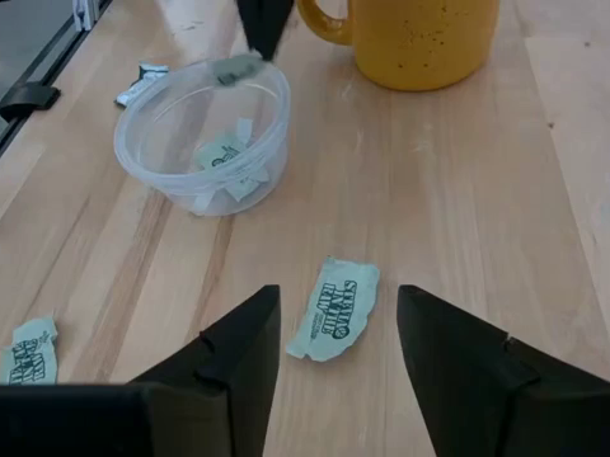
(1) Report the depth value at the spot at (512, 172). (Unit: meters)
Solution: 0.235 m
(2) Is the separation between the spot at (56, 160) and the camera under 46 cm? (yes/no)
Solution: Yes
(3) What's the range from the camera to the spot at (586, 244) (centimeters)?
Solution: 20.2 cm
